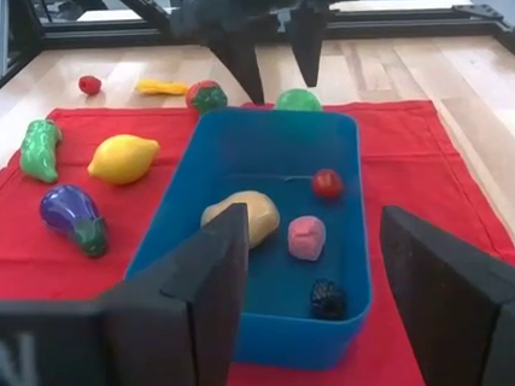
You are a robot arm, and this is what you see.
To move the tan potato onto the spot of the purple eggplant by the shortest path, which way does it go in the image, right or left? Left.
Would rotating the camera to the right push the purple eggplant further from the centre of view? Yes.
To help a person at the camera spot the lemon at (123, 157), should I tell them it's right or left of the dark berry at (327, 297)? Left.
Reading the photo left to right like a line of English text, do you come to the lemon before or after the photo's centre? Before.
